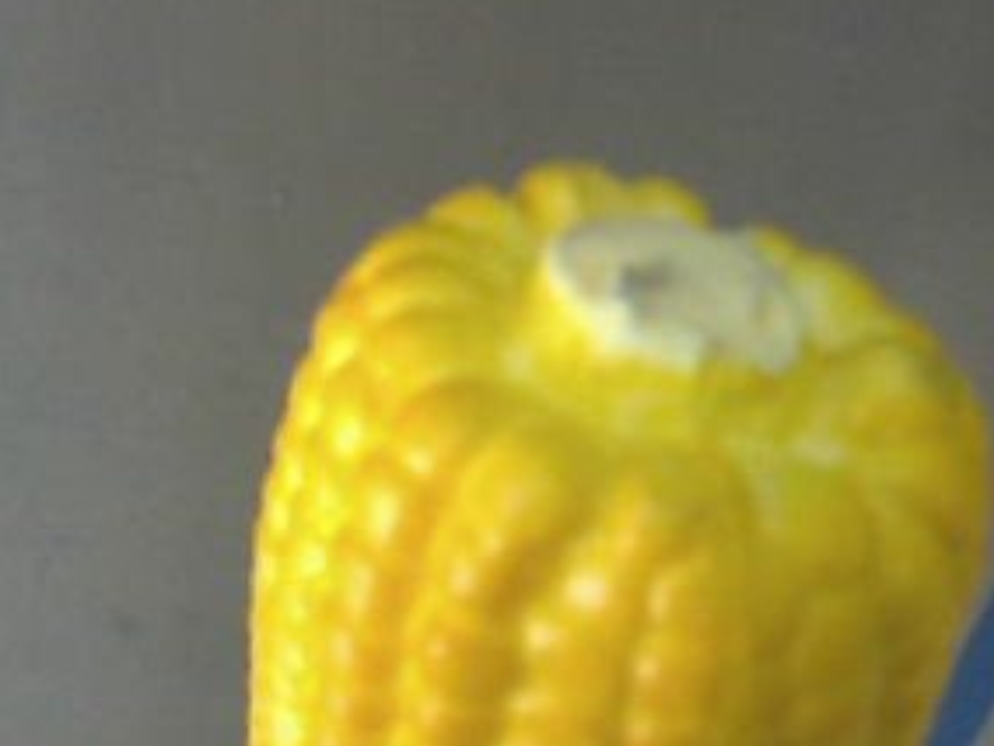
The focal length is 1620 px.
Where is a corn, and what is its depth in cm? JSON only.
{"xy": [628, 516], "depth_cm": 9.9}
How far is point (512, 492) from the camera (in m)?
0.101
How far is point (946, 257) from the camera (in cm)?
20.3
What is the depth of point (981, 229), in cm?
20.1
